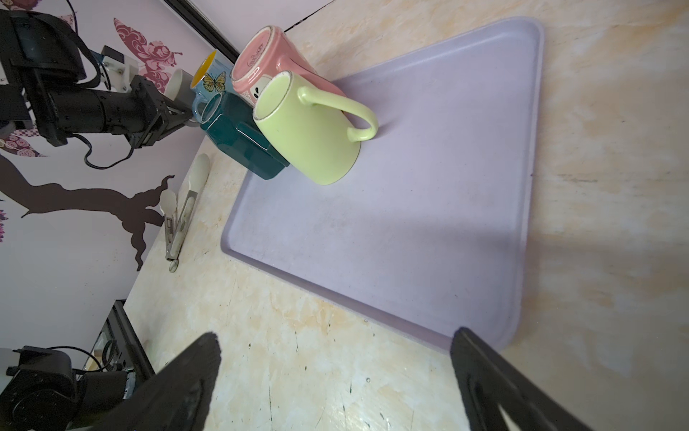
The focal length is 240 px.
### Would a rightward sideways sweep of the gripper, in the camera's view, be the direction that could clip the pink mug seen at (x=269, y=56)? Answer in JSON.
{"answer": "no"}

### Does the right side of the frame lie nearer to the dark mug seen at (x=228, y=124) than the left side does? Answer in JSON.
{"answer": "no"}

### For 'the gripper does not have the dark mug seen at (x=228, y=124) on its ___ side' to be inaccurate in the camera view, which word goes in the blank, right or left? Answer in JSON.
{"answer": "left"}

